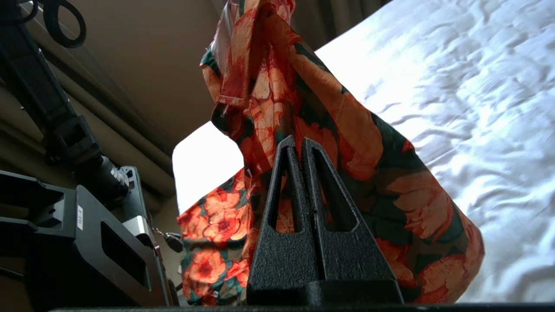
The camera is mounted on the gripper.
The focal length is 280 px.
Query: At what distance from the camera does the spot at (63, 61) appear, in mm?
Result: It's 1163 mm away.
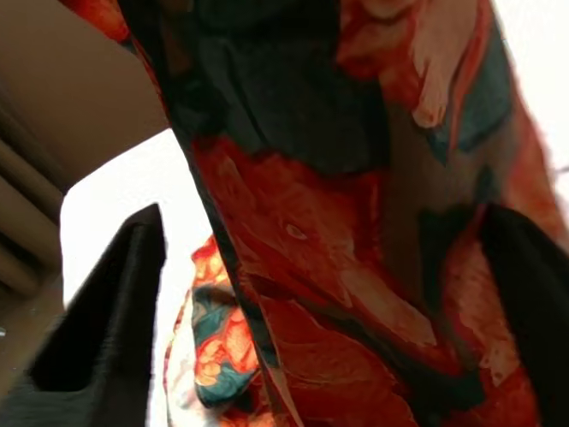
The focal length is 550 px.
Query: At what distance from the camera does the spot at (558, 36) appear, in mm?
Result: It's 760 mm away.
